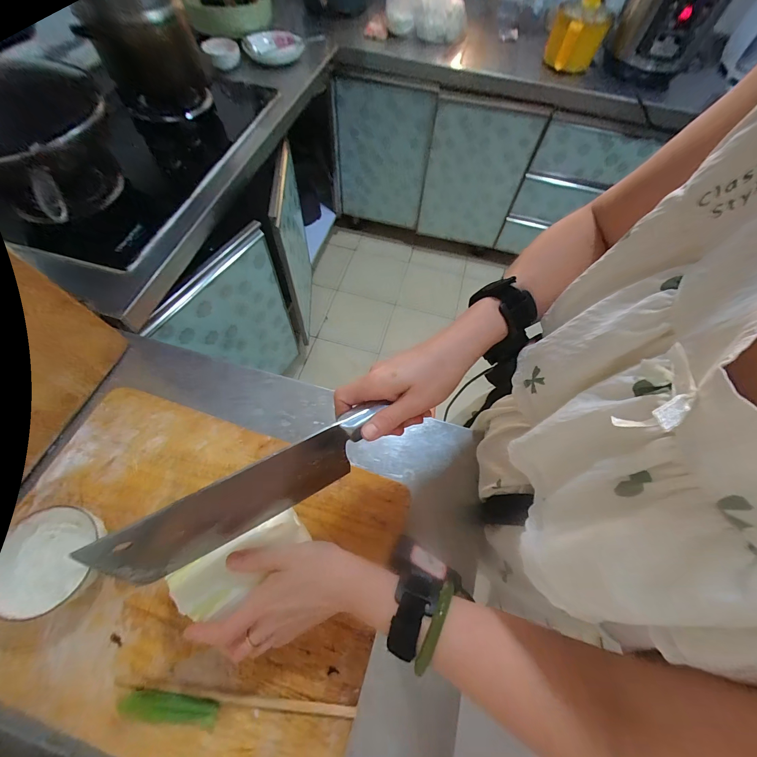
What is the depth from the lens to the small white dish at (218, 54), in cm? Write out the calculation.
Edges: (201, 49), (240, 49)
Physical span across the line of sight ≈ 11.4 cm
Apparent span = 240 - 201 = 39 px
Focal length ≈ 330 px
Distance from the camera = focal length * physical span / apparent span = 330 * 11.4 / 39 = 96.5 cm
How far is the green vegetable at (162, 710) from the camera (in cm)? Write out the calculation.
Edges: (118, 702), (217, 716)
Physical span across the line of sight ≈ 9.6 cm
Apparent span = sqrt((217 - 118)^2 + (716 - 702)^2) = 100 px
Distance from the camera = focal length * physical span / apparent span = 330 * 9.6 / 100 = 31.7 cm
